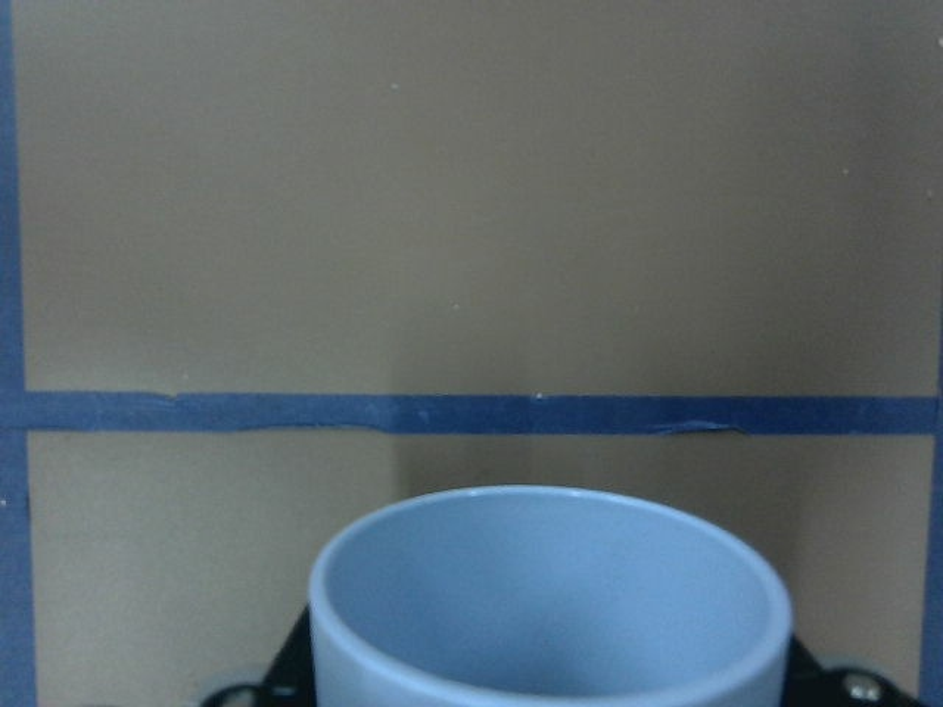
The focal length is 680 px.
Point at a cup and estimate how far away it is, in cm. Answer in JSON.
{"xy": [492, 595], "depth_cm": 14.2}
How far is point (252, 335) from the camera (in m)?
0.166
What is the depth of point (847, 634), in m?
0.178
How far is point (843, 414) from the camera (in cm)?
17.3
